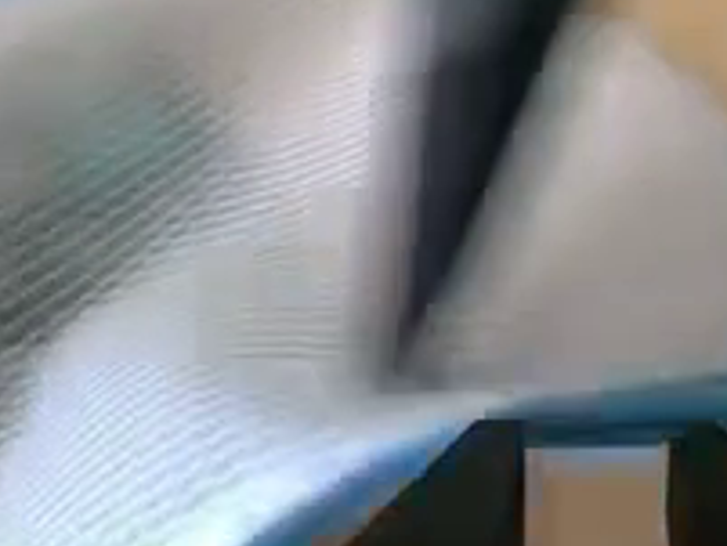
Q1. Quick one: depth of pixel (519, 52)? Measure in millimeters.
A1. Around 124 millimeters.

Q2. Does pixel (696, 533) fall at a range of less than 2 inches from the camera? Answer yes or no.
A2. No.

